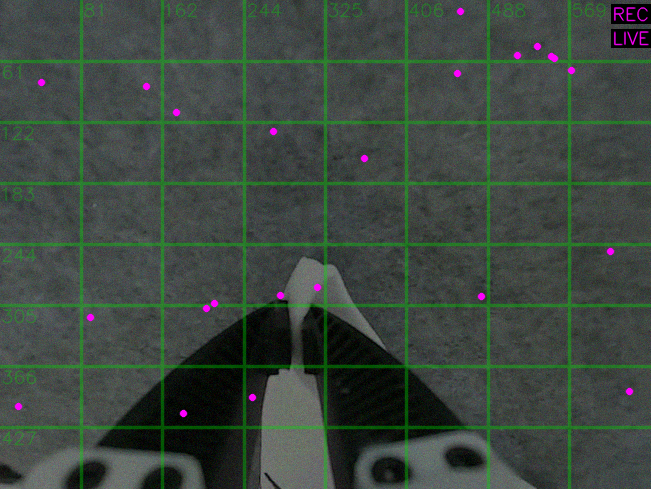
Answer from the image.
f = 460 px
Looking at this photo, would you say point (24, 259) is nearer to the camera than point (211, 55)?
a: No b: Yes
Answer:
a
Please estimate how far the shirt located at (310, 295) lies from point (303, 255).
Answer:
11 millimeters
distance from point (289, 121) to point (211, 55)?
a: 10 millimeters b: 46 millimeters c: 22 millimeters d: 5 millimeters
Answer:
c
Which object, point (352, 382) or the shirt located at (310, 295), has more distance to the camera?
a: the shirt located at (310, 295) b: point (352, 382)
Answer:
a
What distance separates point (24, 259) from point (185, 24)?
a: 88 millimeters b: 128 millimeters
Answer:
a
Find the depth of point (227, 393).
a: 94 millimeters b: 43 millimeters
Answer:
a
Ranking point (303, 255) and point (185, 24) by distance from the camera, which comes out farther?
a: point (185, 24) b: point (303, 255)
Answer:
b
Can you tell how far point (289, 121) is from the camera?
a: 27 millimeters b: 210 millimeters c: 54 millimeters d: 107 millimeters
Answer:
d
